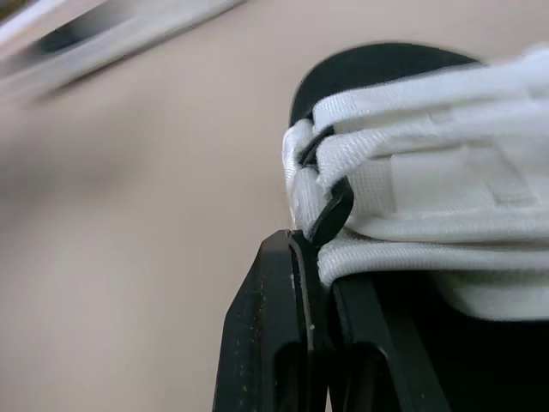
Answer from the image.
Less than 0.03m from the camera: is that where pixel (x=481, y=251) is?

no

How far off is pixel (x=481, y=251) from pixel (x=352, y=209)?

0.026m

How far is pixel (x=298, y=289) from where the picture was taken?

0.062m

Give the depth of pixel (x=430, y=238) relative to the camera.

0.068m

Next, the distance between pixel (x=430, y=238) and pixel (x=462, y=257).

0.007m

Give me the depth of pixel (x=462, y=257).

0.065m

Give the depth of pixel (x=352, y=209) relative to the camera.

0.073m

